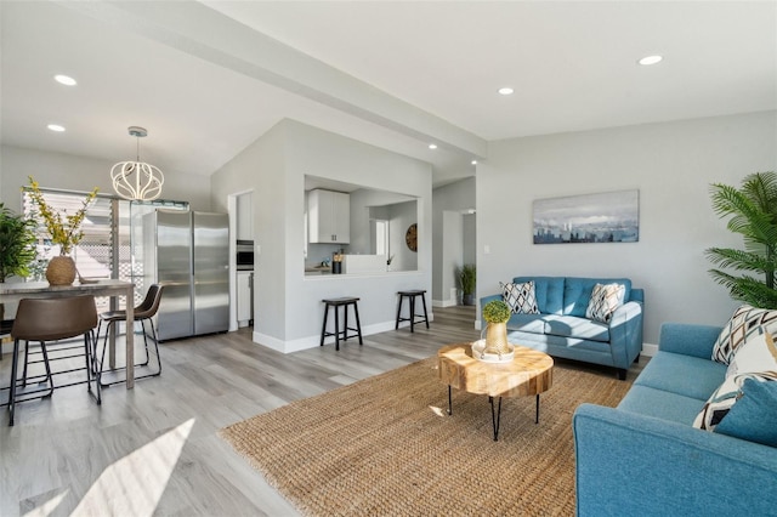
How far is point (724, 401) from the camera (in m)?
1.146
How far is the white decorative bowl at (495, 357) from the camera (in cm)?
238.9
